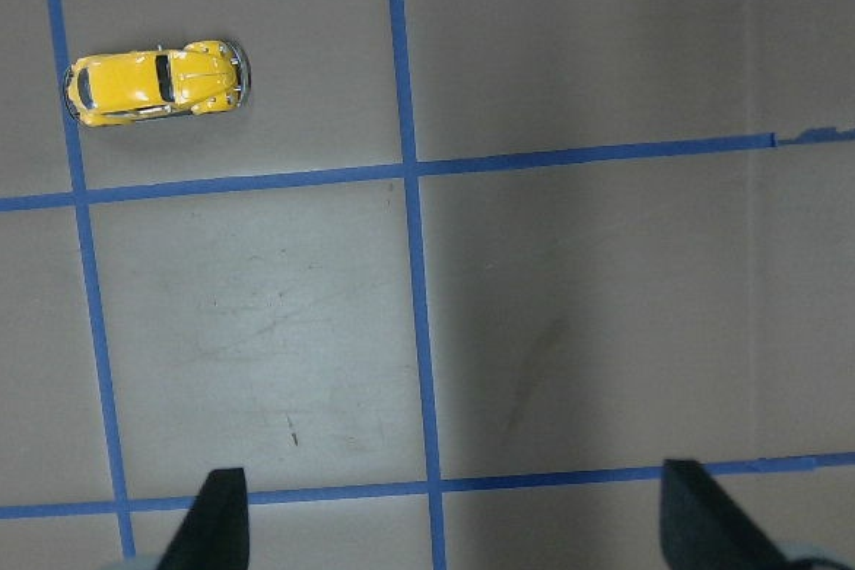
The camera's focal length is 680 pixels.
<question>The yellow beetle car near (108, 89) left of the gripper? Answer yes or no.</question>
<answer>Yes</answer>
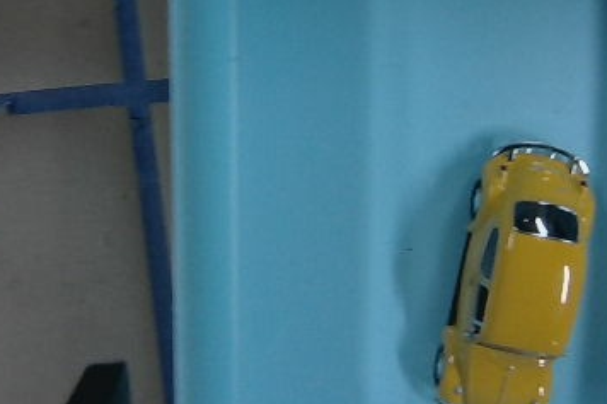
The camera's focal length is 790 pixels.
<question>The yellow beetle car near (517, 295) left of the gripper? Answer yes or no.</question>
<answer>No</answer>
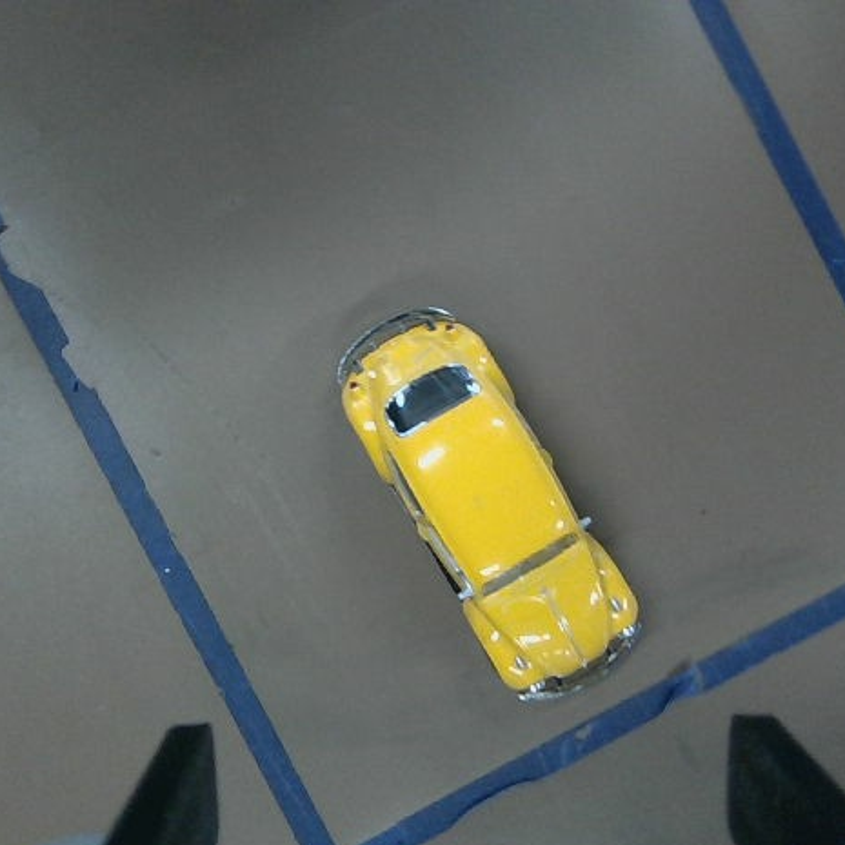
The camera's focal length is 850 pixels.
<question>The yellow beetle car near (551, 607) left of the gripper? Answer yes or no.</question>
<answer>No</answer>
